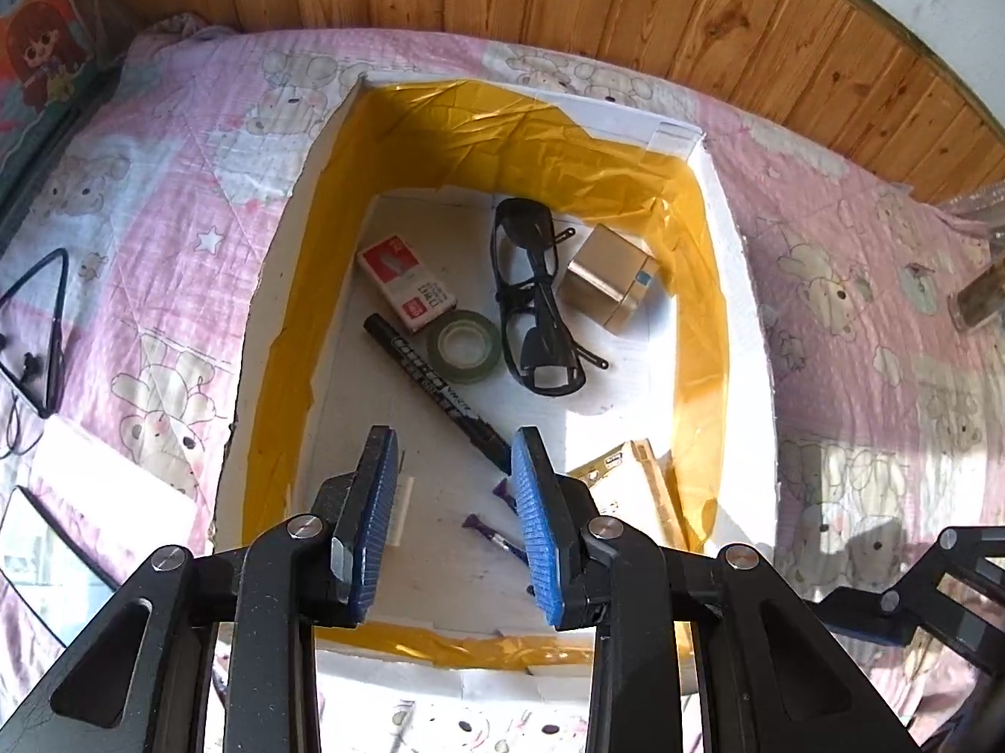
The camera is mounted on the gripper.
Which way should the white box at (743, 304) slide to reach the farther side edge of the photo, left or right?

left

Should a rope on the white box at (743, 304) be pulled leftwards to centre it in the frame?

yes

